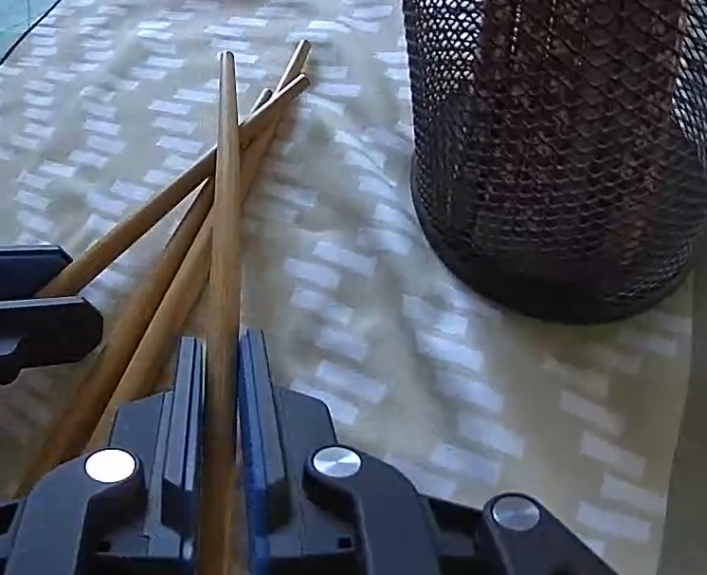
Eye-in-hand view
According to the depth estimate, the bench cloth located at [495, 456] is 110 millimeters from the camera.
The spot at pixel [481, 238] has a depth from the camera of 120 millimeters.
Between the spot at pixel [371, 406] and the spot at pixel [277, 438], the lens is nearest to the spot at pixel [277, 438].
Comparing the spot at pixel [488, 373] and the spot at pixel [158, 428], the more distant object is the spot at pixel [488, 373].
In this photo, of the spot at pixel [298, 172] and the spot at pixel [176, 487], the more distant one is the spot at pixel [298, 172].
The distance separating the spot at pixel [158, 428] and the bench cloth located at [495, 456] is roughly 64 millimeters.
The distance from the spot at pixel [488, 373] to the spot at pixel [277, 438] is 50 millimeters.
